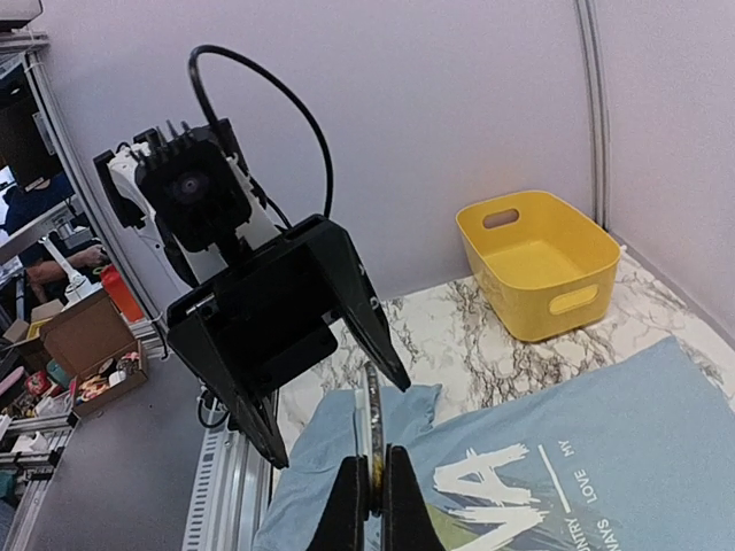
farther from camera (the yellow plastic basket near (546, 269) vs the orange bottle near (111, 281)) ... The orange bottle.
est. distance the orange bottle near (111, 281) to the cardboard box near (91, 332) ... 20.4 centimetres.
